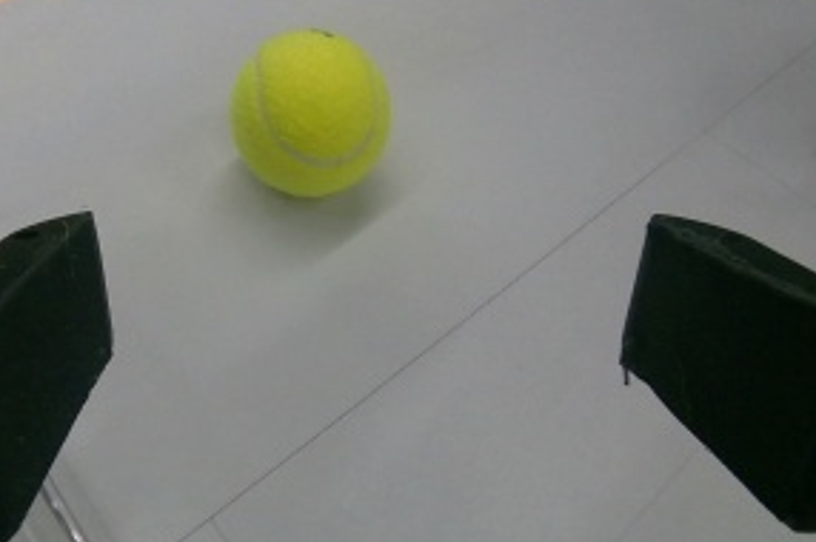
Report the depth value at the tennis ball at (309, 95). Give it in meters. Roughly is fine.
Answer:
Around 0.23 m.
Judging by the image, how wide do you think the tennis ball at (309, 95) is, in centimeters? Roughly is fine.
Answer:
Around 6 cm.
